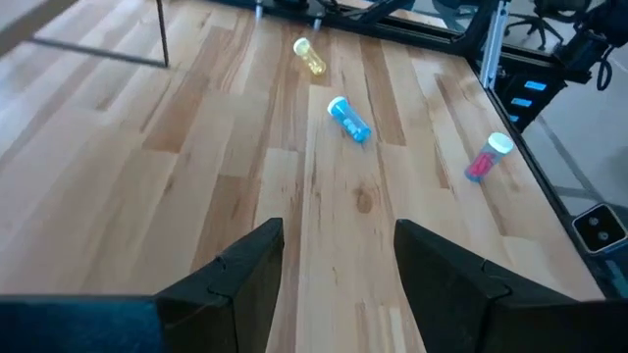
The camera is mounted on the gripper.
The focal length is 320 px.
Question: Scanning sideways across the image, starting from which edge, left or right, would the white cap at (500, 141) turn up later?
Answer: left

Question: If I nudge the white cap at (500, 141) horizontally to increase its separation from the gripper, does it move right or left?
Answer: right

